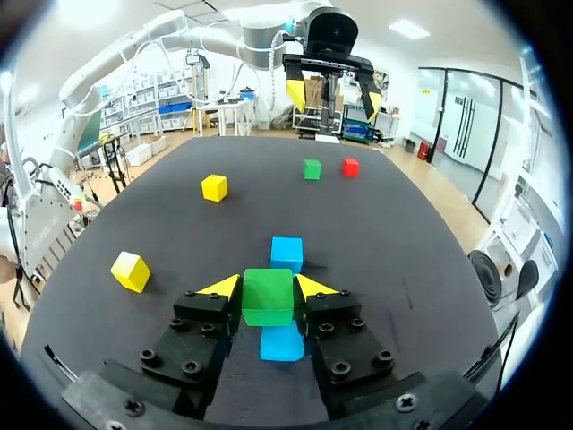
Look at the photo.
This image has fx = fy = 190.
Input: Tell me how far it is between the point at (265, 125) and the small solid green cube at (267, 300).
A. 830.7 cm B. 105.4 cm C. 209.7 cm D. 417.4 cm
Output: D
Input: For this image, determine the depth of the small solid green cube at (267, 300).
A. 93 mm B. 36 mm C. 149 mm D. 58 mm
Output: A
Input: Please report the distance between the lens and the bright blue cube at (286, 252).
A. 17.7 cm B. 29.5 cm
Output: A
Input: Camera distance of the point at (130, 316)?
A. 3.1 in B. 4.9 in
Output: B
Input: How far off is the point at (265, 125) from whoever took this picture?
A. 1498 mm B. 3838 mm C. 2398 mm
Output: B
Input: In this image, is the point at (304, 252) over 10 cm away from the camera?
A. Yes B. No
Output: A
